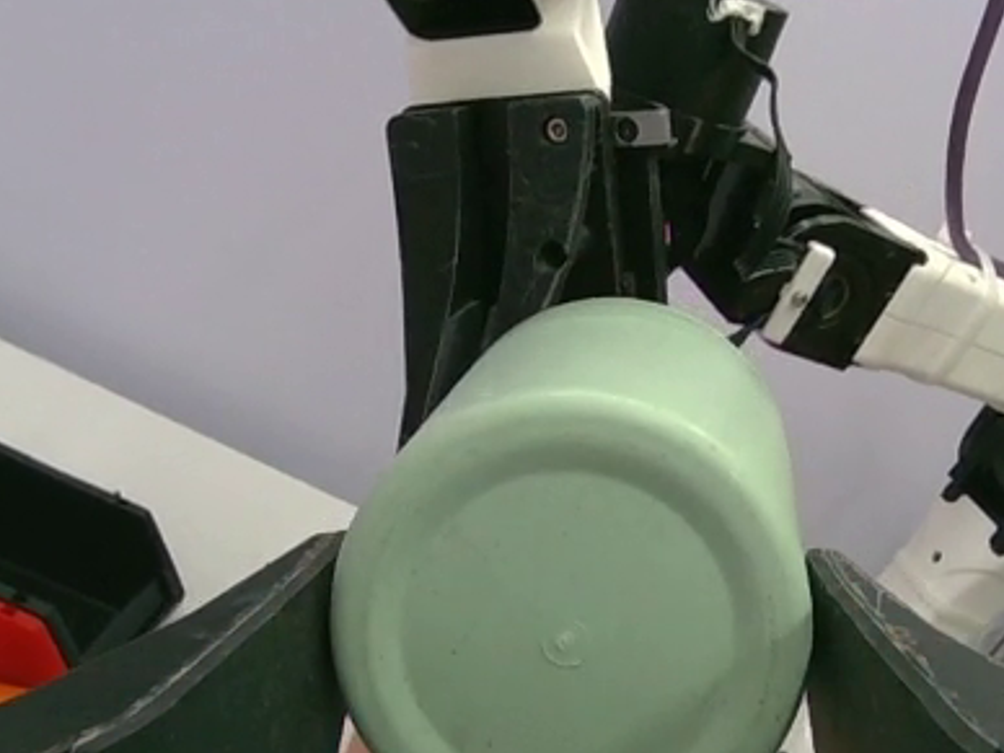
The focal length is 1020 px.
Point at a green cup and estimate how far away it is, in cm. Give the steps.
Location: (573, 599)
Endpoints: (335, 618), (801, 549)
Apparent span = sqrt((801 - 335)^2 + (618 - 549)^2) = 471 px
Physical span ≈ 5.7 cm
Depth = focal length * physical span / apparent span = 1020 * 5.7 / 471 = 12.3 cm
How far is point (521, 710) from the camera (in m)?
0.12
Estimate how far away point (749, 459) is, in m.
0.12
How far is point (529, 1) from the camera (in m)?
0.26
